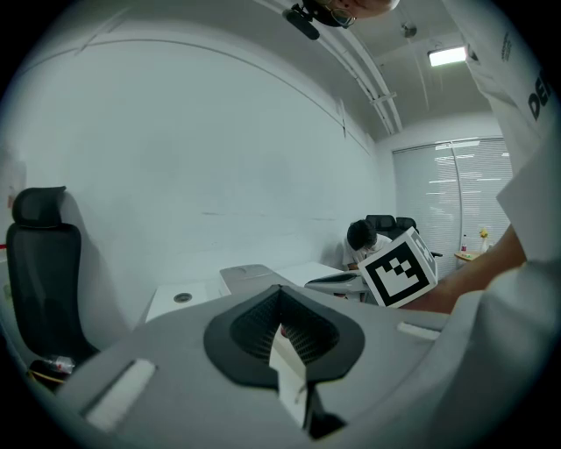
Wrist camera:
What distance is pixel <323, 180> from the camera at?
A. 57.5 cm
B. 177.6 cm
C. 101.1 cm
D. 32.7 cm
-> C. 101.1 cm
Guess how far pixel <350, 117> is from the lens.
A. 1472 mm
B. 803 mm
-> A. 1472 mm
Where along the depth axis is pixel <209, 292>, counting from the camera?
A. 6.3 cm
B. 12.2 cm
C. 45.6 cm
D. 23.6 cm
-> C. 45.6 cm
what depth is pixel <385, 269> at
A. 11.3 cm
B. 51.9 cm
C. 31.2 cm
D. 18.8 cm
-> A. 11.3 cm
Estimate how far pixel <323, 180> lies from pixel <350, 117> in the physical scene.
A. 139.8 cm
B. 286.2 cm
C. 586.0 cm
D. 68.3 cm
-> A. 139.8 cm
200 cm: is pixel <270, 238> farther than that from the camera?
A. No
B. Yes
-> A. No
